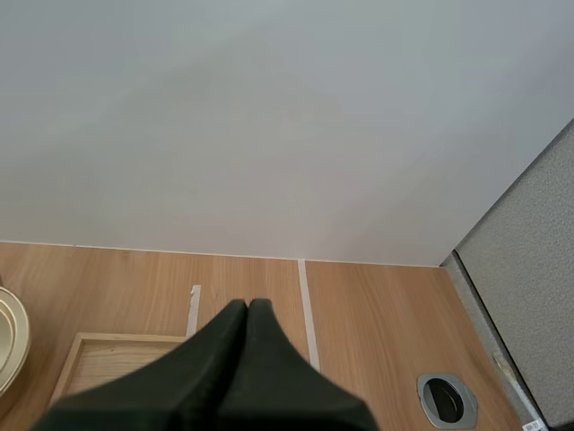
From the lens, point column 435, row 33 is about 31 centimeters away.
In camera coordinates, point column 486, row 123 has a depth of 39 centimeters.
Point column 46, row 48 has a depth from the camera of 30 centimeters.
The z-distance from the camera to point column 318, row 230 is 52 centimeters.
